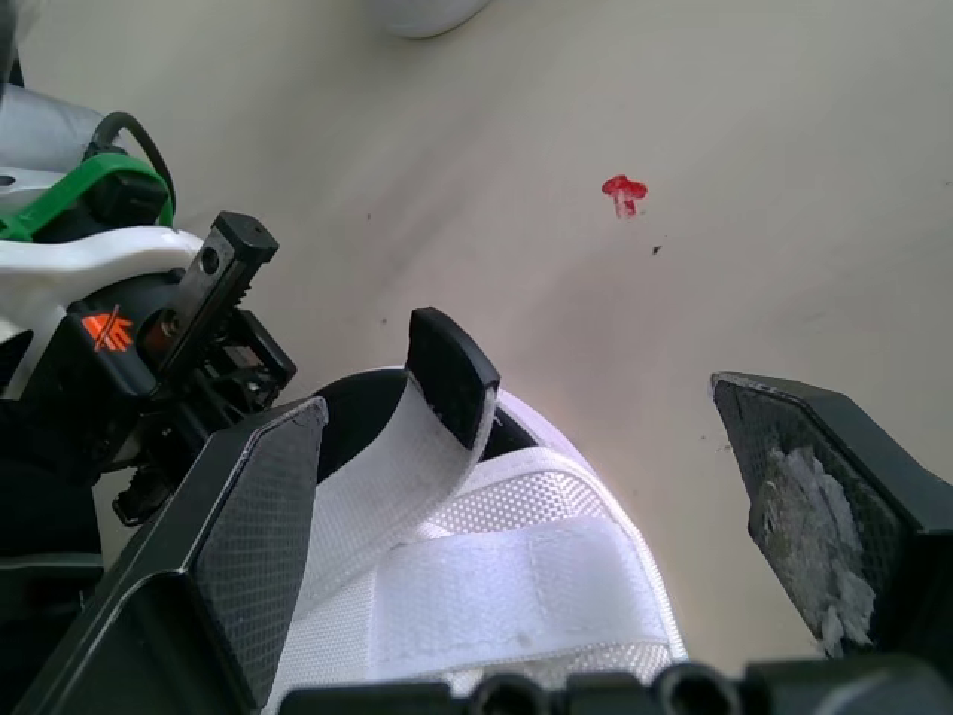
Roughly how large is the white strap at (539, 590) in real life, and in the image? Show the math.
Real size ≈ 5.7 cm
Edge pixels: (373, 613), (645, 576)
Apparent size = sqrt((645 - 373)^2 + (613 - 576)^2) = 275 px
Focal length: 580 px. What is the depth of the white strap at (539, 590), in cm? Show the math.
Depth = focal length * real size / apparent size = 580 * 5.7 / 275 = 12.0 cm
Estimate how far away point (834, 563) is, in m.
0.07
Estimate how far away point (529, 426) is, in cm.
14.3
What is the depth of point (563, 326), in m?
0.16
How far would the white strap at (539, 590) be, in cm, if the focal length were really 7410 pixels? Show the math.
Depth = focal length * real size / apparent size = 7410 * 5.7 / 275 = 153.6 cm
